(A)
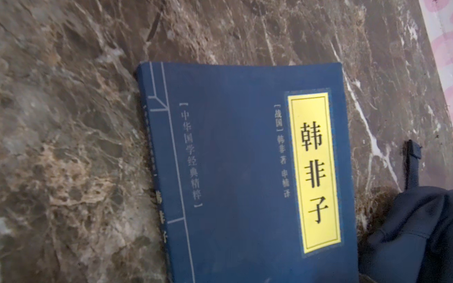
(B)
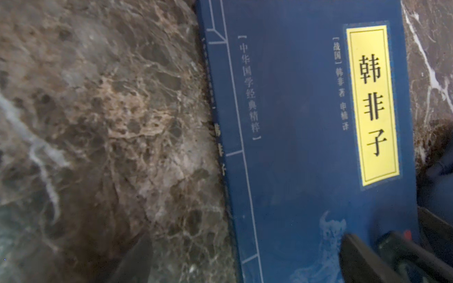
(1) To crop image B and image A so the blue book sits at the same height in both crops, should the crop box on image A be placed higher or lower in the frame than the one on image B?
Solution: Lower.
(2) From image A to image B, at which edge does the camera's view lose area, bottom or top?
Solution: Top.
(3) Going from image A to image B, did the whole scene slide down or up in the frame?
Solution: Up.
